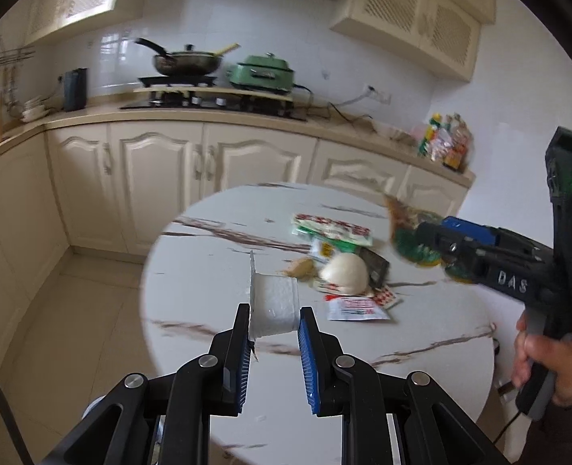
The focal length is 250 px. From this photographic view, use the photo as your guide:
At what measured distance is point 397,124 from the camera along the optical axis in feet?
4.38

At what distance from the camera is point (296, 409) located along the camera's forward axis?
0.18 meters

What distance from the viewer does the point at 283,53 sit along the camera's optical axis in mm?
1100

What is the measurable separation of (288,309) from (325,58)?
1.43 m

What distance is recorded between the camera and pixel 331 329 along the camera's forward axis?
0.871ft

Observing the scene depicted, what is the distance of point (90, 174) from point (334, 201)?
1.00 metres

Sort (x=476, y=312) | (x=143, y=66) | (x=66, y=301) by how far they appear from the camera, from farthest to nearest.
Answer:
(x=143, y=66), (x=66, y=301), (x=476, y=312)

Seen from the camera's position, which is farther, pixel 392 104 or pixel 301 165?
pixel 392 104

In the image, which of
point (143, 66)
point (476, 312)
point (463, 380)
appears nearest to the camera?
point (463, 380)

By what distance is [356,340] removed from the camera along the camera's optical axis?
0.26 meters

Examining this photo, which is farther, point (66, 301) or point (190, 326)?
point (66, 301)

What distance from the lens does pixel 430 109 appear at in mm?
1268

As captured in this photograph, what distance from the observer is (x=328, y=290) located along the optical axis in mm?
317

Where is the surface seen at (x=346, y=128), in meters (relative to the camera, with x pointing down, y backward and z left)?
(-0.456, -1.014, -0.268)

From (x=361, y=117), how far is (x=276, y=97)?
0.67 m

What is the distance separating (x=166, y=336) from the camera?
0.21 meters

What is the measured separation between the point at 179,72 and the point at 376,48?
3.490 ft

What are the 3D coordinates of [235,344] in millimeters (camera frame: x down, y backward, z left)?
(42, -87, 19)

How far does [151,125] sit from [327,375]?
0.96m

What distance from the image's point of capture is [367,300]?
31.1cm

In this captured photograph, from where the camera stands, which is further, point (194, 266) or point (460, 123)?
point (460, 123)

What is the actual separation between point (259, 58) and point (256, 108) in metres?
0.23

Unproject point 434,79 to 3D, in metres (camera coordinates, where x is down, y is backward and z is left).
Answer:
(-0.985, -1.161, -0.949)
